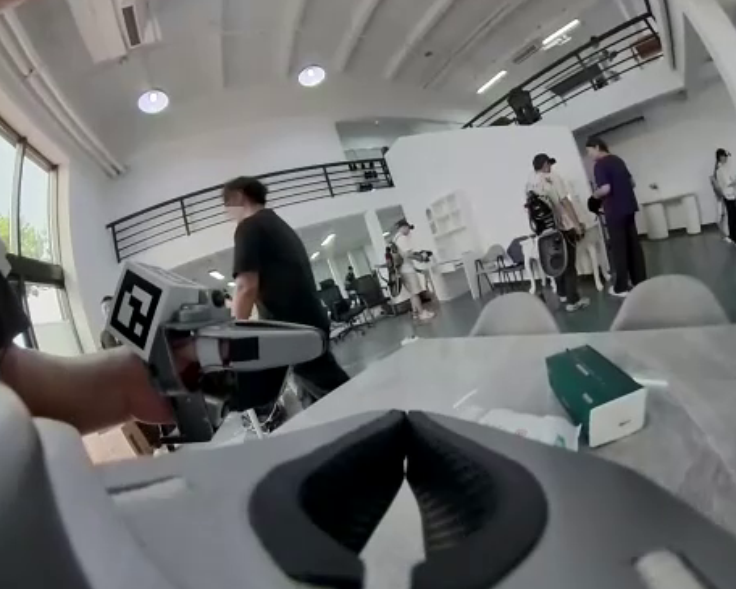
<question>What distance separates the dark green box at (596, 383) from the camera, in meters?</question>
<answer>about 0.238 meters</answer>
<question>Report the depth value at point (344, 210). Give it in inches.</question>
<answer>about 214.8 inches</answer>
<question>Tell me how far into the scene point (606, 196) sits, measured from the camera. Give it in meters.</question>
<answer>about 1.664 meters</answer>
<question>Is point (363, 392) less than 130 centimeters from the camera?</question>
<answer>yes</answer>
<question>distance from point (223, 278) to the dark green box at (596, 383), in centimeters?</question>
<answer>about 747.7 centimeters</answer>
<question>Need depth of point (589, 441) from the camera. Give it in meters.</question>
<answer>about 0.226 meters</answer>
